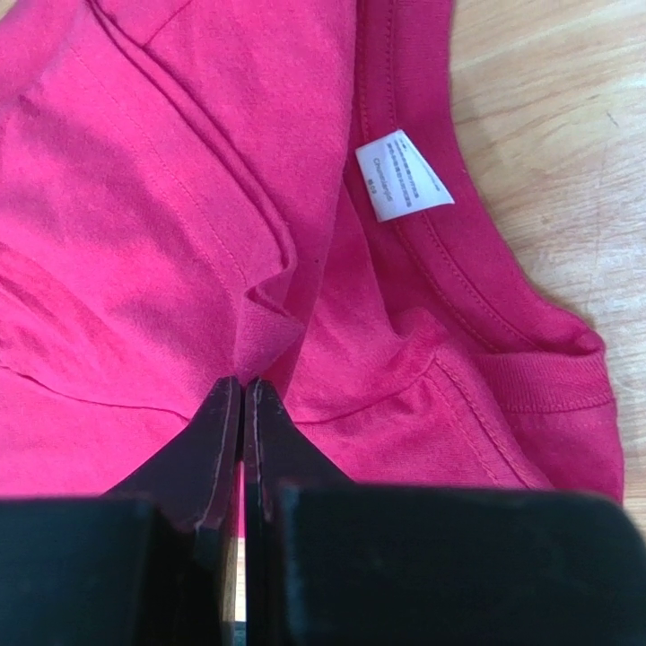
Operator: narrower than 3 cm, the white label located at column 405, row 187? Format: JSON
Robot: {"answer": true}
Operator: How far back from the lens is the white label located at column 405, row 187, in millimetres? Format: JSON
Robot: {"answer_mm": 183}
